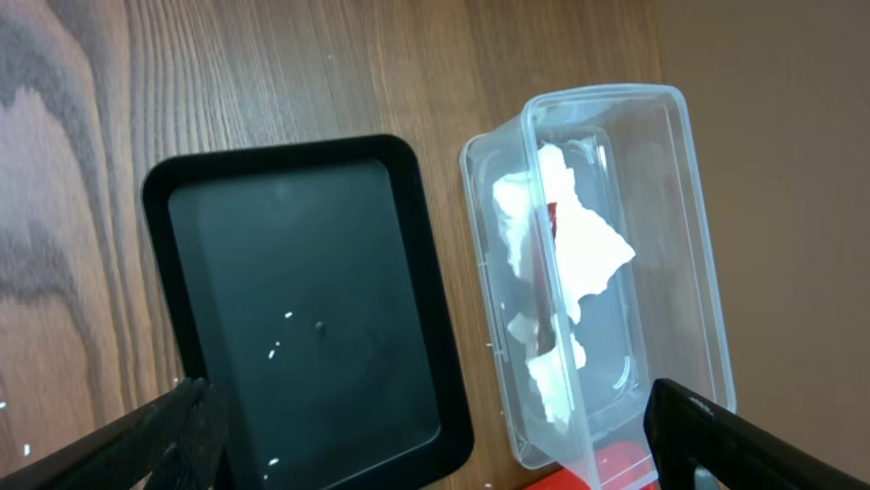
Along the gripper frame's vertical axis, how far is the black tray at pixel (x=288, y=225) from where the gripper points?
Go 6.3 cm down.
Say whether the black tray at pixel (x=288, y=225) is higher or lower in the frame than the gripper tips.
In the frame, the black tray at pixel (x=288, y=225) appears higher than the gripper tips.
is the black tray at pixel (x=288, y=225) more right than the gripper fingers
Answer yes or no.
no
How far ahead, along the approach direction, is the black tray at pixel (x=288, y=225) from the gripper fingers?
I'd say 24.0 cm.
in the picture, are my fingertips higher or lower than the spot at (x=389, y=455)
The fingertips are higher in the picture.
